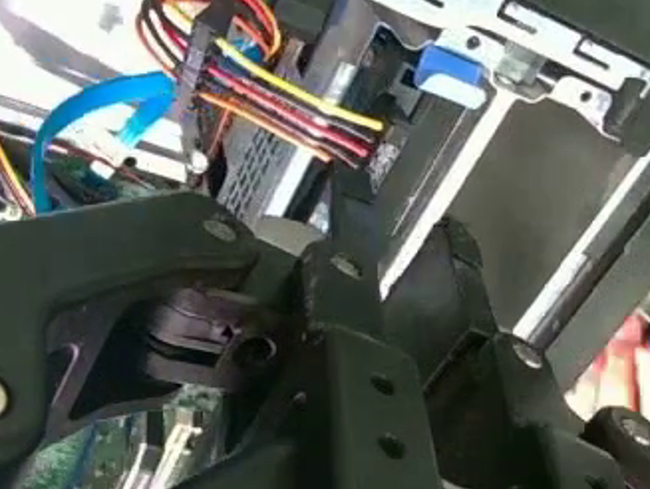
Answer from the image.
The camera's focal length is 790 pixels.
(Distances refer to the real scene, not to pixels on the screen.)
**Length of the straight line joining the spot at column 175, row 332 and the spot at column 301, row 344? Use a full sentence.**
A string stretched from the spot at column 175, row 332 to the spot at column 301, row 344 would measure 2.0cm.

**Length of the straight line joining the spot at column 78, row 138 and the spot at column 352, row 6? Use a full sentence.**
A string stretched from the spot at column 78, row 138 to the spot at column 352, row 6 would measure 12.3cm.

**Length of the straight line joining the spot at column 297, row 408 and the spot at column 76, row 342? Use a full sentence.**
A string stretched from the spot at column 297, row 408 to the spot at column 76, row 342 would measure 2.7cm.

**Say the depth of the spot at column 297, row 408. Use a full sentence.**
The distance between the camera and the spot at column 297, row 408 comes out to 9.1cm.

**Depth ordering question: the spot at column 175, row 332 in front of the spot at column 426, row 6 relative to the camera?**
yes

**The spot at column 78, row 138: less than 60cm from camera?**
yes

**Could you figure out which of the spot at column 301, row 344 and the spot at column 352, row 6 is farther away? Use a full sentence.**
As for the spot at column 301, row 344 and the spot at column 352, row 6, the farther away is the spot at column 352, row 6.

